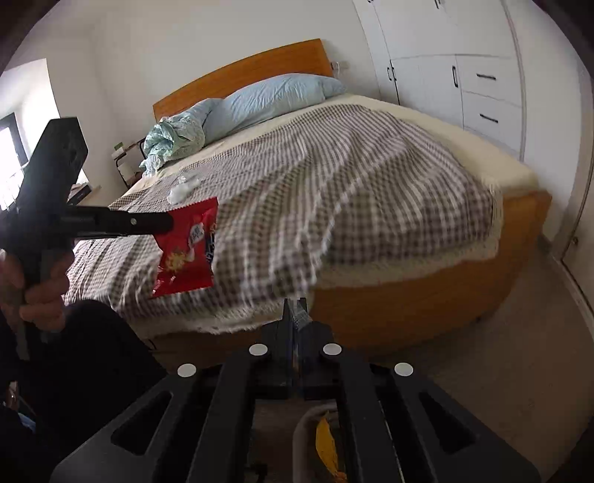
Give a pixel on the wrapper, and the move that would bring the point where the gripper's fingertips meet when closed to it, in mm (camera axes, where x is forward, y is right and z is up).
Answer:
(185,256), offset (33, -85, 29)

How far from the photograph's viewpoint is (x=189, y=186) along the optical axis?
24.53 inches

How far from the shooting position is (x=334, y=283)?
0.29 m

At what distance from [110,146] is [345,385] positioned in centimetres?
282.2

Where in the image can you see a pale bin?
[300,449]

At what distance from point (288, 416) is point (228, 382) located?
609 millimetres

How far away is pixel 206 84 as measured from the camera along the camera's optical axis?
163.3cm

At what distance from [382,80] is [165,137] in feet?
6.18

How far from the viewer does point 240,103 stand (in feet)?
4.15

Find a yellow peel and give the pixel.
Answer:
(326, 445)

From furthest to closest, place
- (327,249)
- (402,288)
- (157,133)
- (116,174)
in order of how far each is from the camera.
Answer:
(116,174), (157,133), (402,288), (327,249)

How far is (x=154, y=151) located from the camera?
1.24 m

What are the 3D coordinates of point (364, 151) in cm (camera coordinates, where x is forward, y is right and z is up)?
(44.8, 14.9, 20.4)

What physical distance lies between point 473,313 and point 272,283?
524 mm

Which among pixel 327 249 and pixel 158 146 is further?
pixel 158 146

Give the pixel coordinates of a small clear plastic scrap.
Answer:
[300,316]

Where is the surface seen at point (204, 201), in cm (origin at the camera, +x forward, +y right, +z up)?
(19.5, -8.4, 4.1)

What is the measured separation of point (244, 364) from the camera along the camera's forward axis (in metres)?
0.07

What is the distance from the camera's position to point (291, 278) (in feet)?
0.88

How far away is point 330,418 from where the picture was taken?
333 mm

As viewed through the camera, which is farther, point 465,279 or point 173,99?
point 173,99
